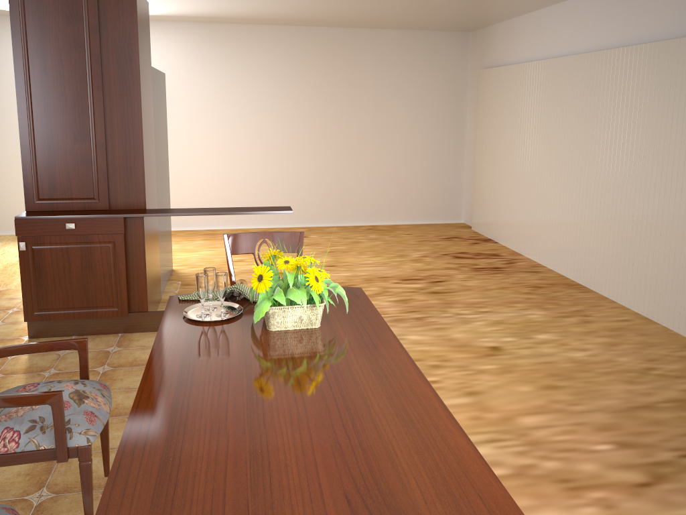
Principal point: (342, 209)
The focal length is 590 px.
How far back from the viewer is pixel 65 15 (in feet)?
11.8

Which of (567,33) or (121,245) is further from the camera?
(567,33)

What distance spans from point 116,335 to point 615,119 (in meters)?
3.96

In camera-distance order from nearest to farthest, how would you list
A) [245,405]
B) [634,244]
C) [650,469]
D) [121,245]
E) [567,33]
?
1. [245,405]
2. [650,469]
3. [121,245]
4. [634,244]
5. [567,33]

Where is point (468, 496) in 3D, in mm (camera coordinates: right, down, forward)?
(229, 522, 1081)

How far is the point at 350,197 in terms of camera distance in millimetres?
7576

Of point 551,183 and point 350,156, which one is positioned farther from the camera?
point 350,156

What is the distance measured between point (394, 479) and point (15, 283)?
15.7 ft

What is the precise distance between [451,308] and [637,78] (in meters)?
2.17

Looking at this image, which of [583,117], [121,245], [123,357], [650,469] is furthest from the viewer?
[583,117]

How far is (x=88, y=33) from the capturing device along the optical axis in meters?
3.64

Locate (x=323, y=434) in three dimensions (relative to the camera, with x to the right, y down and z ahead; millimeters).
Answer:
(-43, 486, 1280)

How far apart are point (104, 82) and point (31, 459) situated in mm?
2623

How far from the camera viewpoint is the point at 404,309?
441cm

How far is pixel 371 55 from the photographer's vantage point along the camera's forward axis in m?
7.33

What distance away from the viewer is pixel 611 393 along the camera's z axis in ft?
10.2

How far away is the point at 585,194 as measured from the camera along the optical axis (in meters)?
5.00

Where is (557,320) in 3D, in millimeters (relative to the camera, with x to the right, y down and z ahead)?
(1528, 783, 4215)

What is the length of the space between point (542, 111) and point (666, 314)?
232 centimetres

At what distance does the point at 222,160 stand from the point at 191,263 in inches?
75.4

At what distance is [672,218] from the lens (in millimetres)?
4018

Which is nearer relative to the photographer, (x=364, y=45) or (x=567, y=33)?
(x=567, y=33)

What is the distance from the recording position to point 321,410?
4.55 feet
